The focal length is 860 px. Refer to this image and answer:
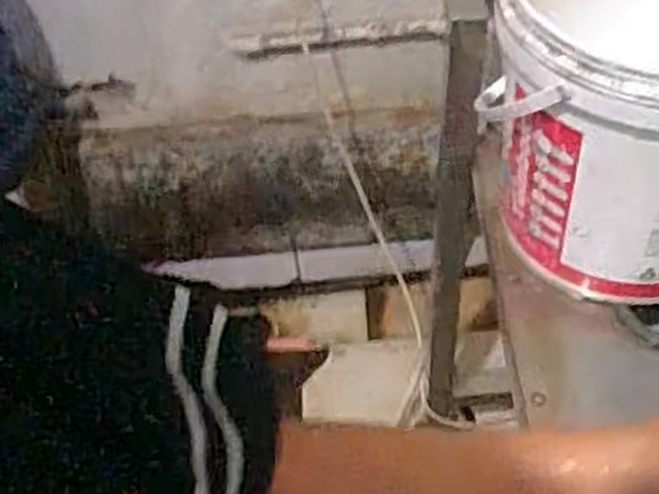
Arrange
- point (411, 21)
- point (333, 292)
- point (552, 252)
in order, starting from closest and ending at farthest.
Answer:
point (552, 252) < point (411, 21) < point (333, 292)

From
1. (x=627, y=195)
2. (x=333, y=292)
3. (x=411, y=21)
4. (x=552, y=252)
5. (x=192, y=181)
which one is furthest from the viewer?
(x=333, y=292)

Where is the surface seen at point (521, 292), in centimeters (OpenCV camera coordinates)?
(21.5, 5.1, 94.9)

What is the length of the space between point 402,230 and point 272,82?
1.452 feet

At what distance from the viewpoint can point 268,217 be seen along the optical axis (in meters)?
1.760

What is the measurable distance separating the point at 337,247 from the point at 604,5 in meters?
0.937

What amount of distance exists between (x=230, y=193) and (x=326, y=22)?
426mm

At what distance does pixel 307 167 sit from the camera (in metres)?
1.651

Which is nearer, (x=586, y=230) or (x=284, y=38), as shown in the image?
(x=586, y=230)

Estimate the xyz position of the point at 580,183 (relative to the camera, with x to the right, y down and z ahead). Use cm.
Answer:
(24.1, -6.1, 80.3)

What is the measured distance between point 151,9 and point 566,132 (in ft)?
2.816

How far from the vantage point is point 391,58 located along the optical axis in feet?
4.821

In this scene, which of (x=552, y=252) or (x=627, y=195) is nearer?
(x=627, y=195)

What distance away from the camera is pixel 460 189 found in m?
1.686

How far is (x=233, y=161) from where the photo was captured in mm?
1643

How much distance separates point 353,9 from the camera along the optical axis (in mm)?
1414

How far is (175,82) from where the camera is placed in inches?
59.91

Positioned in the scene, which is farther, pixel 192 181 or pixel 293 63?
pixel 192 181

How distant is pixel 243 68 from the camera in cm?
149.7

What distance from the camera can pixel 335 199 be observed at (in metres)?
1.719

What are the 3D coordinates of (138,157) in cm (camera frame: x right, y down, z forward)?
(-34.2, -16.6, 162.8)

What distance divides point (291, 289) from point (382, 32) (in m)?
0.668

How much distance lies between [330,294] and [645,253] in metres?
1.135
